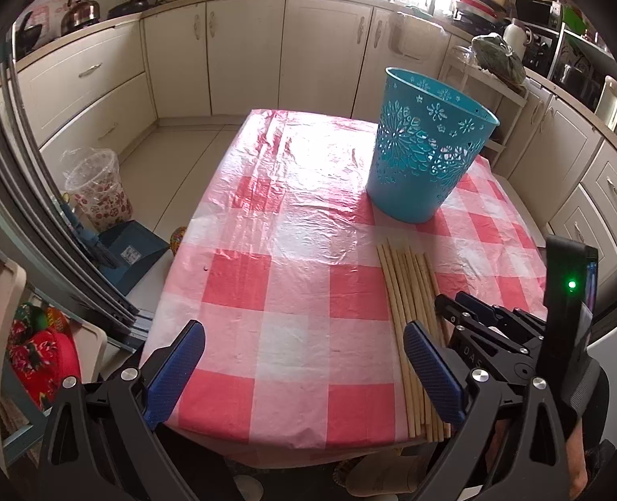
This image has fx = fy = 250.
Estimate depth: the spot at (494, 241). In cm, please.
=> 28.7 cm.
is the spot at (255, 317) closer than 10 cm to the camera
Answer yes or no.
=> No.
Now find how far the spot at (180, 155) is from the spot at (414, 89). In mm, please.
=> 1136 mm.
